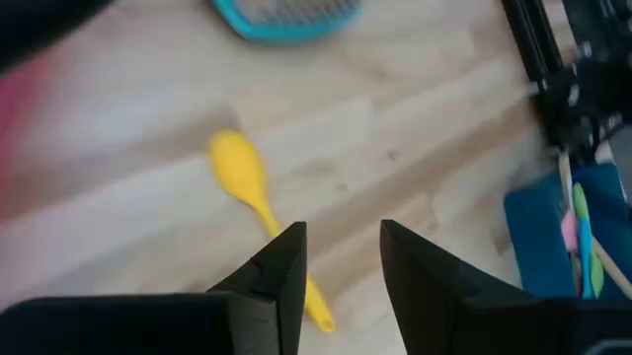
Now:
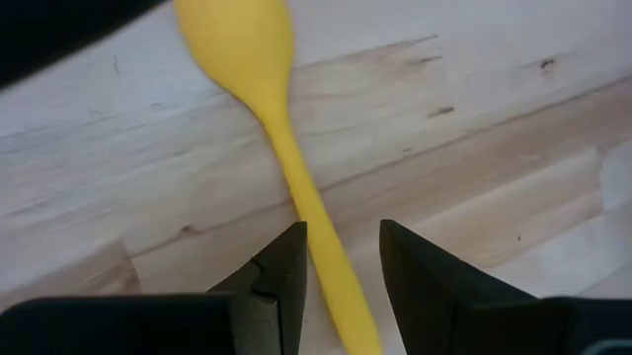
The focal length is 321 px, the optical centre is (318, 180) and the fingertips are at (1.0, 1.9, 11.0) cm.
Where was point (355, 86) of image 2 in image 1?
[297, 183]
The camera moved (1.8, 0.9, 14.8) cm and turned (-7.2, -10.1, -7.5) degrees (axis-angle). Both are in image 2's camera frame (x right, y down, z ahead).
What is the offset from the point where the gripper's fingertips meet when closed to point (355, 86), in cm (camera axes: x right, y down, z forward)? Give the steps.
In image 1: (297, 183)
Lens distortion: small
Without the rotation = (297, 183) rotated by (7.2, 10.1, 7.5) degrees = (356, 143)
Disparity in y = 143 − 86 = 57 px
Pixels from centre = 143 − 180 = -37 px
Depth = (focal length × move down − pixels from centre × move ahead) ÷ disparity = (321 × 0.9 − (-37) × 14.8) ÷ 57 = (288.9 − (-547.6)) ÷ 57 = 836.5 ÷ 57 = 14.7 cm
Right of the camera = (x − centre x) × depth ÷ focal length = (355 − 318) × 14.7 ÷ 321 = 1.7 cm
Down from the camera = (y − centre y) × depth ÷ focal length = (86 − 180) × 14.7 ÷ 321 = -4.3 cm
From the fingertips = (right, down, depth) − fingertips = (1.7, -4.3, 14.7) − (1.0, 1.9, 11.0) = (0.7, -6.2, 3.7) cm
If I closed now, would that point be between the fingertips? no
